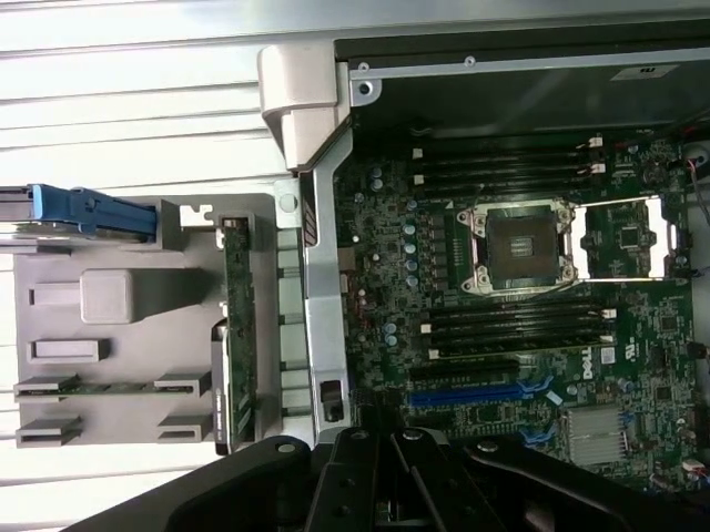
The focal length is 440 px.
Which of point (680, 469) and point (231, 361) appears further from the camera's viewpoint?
point (680, 469)

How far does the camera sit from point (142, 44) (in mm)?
366

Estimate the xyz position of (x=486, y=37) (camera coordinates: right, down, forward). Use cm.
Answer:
(6.2, -11.0, 20.2)

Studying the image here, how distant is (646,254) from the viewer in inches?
14.14

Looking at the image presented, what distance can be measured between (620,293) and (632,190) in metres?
0.086

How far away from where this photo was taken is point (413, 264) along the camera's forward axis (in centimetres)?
34.6

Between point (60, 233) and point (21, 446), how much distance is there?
0.217 m

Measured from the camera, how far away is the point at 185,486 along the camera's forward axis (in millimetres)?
85

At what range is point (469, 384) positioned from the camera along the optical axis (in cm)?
35.7

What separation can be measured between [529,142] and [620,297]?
14.9 cm

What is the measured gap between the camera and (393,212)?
1.156ft

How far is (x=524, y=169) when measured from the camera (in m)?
0.352

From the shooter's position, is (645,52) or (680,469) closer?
(645,52)

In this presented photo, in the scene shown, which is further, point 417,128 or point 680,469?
point 680,469

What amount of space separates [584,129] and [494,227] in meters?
0.107

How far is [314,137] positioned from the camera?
0.670 feet

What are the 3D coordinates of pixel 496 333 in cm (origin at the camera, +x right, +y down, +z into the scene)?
(11.6, 5.0, 35.4)

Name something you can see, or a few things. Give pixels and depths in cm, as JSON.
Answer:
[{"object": "gpu", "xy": [239, 334], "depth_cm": 30.5}, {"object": "gray holder", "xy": [101, 300], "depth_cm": 22.4}, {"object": "computer box", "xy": [324, 278], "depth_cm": 21.1}]
